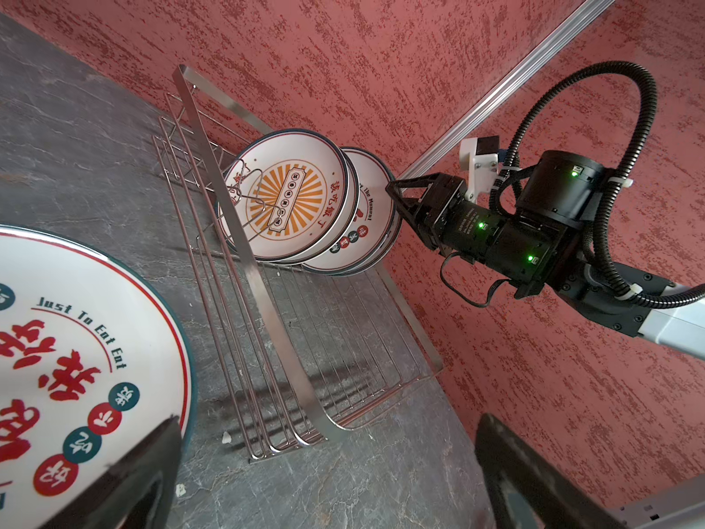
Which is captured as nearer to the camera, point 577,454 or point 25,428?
point 25,428

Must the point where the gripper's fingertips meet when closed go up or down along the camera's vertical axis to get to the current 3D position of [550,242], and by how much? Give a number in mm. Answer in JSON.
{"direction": "up", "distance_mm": 71}

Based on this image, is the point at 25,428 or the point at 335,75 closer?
the point at 25,428

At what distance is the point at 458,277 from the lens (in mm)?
831

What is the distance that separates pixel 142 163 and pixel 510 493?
17.22 inches

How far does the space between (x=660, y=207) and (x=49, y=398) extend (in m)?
0.965

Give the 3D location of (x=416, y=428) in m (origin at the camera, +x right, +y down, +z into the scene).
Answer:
(0.104, 0.258, 0.512)

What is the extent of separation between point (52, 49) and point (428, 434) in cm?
75.5

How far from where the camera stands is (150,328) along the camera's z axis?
8.49 inches

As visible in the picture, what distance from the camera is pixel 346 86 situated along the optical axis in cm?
61.3

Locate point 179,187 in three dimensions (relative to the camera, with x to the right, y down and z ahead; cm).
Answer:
(-23.1, -9.6, 37.6)

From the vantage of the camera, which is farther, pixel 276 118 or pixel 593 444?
pixel 593 444

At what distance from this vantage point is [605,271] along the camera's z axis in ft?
0.948

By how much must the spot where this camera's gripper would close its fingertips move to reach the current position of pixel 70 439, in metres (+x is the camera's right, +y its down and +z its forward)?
(-0.153, 0.043, 0.063)

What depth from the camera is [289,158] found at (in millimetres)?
399

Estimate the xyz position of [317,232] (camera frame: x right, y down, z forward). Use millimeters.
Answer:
(-43, -36, 351)

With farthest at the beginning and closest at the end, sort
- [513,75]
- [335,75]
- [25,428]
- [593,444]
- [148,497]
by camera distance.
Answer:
1. [513,75]
2. [593,444]
3. [335,75]
4. [25,428]
5. [148,497]

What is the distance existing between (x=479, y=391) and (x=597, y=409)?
218mm

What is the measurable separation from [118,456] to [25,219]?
18.4 cm

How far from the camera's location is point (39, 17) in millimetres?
340

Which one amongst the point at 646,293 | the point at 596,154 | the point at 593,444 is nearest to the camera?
the point at 646,293

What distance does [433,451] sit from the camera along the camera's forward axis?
1.676ft

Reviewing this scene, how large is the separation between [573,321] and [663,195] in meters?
0.292

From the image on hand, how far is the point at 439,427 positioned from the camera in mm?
588

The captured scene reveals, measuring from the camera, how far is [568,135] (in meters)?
0.764

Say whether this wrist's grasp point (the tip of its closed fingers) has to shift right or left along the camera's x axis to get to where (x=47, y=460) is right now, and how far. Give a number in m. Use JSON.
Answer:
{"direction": "left", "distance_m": 0.155}

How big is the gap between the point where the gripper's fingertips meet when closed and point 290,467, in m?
0.225
